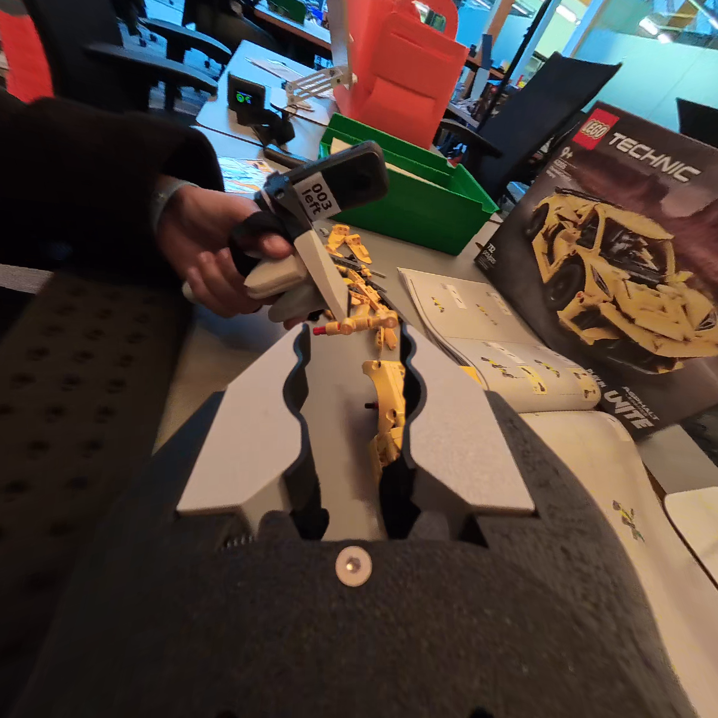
Depth of point <669, 540> from the viewer? Roughly is fine. Reply in plain English. About 30 centimeters from the camera.
Is point <165, 490> farther from the camera than point <501, 144>? Reply YES or NO. NO
camera to point <274, 286> distance pls
Roughly is fine. Reply in plain English. Roughly 19 centimeters from the viewpoint.
Give me the depth of point <349, 181>. Roughly is fine. Reply in plain English. Close to 26 centimeters.
